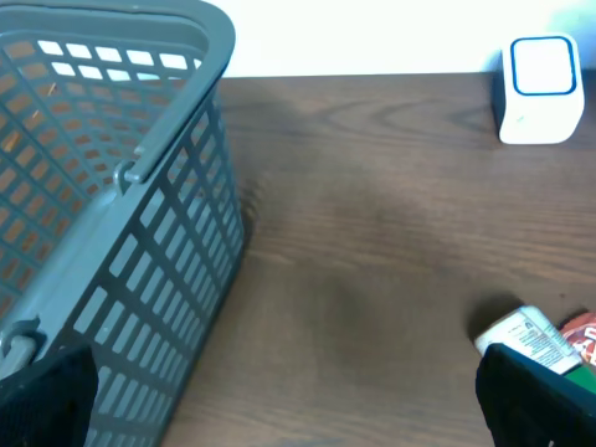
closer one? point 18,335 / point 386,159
Point 18,335.
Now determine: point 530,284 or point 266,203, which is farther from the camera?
Point 266,203.
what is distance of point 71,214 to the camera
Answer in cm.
51.4 centimetres.
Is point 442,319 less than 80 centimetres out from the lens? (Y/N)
Y.
